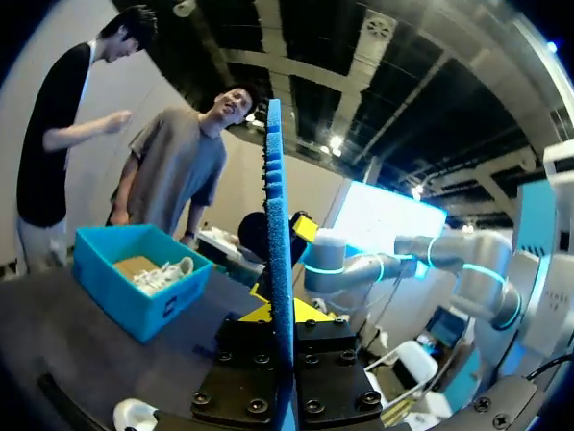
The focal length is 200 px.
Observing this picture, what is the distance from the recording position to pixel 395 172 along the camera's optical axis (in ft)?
16.673

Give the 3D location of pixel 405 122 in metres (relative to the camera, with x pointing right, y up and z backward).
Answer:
(2.440, 1.942, -3.383)

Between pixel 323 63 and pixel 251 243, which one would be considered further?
pixel 323 63

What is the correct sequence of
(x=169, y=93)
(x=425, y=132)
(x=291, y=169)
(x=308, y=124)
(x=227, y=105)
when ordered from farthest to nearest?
1. (x=308, y=124)
2. (x=425, y=132)
3. (x=291, y=169)
4. (x=169, y=93)
5. (x=227, y=105)

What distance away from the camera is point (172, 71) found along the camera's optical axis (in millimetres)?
3154

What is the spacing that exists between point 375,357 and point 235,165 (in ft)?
9.511

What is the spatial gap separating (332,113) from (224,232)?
3.871 meters

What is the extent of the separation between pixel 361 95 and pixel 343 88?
1.282 feet

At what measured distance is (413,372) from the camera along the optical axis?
771 mm

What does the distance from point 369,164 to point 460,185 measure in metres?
2.703

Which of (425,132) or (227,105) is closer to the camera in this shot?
(227,105)

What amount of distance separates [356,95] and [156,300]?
439.1 centimetres

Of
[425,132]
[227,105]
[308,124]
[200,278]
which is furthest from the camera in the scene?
[308,124]

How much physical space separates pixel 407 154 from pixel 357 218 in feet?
11.530

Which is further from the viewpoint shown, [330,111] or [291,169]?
[330,111]

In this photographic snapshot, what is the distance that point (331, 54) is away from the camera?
272.1 centimetres

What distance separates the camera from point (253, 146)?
2.652 metres

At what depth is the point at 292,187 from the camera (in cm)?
247.0

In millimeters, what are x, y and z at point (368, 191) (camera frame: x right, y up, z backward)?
(833, 244, -1954)

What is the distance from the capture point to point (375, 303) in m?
1.919

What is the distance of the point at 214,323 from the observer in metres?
0.536

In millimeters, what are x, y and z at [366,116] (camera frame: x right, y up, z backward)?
(1748, 2179, -3862)

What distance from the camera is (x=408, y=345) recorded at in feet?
3.234
